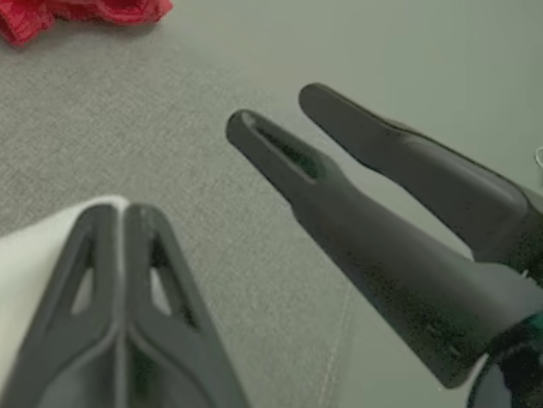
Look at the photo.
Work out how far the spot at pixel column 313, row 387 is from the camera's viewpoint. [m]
Estimated at 0.294 m.
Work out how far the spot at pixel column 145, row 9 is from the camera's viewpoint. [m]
Estimated at 0.376 m.
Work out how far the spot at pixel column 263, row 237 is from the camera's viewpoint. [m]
Estimated at 0.335 m.
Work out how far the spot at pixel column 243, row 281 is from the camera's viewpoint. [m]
Estimated at 0.304 m.
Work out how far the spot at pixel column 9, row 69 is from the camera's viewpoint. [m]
Estimated at 0.301 m.
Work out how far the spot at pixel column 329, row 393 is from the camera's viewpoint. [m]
Estimated at 0.300 m.
